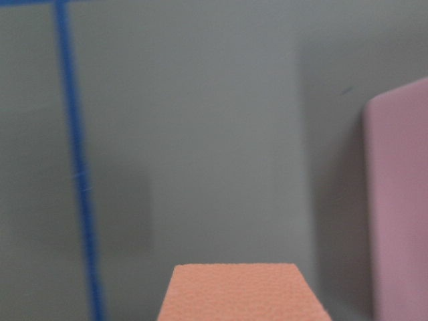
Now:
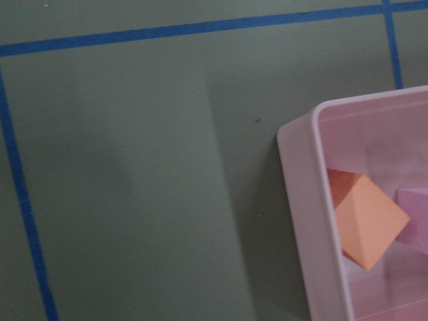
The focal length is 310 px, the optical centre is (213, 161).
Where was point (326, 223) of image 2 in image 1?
out of view
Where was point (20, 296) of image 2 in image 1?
[60, 288]
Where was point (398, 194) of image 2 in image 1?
out of view
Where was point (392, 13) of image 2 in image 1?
out of view
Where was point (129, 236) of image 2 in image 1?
[184, 223]
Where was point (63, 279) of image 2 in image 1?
[110, 269]
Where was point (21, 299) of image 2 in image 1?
[60, 292]
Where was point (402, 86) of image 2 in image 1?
out of view
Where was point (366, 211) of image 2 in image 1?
out of view
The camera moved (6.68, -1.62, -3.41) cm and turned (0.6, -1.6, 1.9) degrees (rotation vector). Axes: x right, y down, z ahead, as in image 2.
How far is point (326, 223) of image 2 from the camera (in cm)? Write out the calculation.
Match in image 1: out of view, so can't triangulate
Depth by eye: about 22.9 cm
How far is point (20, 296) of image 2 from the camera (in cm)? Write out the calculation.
Match in image 1: (60, 288)
Lens distortion: small
Corrected for the turn = (60, 288) rotated by (-0.6, 1.6, -1.9) degrees = (74, 295)
Disparity in x = 74 - 20 = 54 px
Pixels from centre = 74 - 213 = -139 px
Depth = (focal length * move right - pixels from centre * move ahead) / disparity = (310 * 6.68 - (-139) * (-3.41)) / 54 = (2070.8 - 473.99) / 54 = 1596.81 / 54 = 29.6 cm
